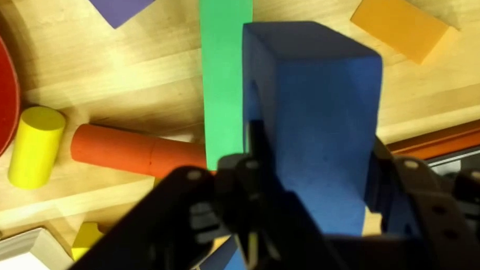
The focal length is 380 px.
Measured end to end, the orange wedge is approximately 82 mm.
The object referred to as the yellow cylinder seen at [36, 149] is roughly 82 mm long.
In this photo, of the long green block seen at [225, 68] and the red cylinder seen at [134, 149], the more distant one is the red cylinder.
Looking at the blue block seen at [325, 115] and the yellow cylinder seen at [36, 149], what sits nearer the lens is the blue block.
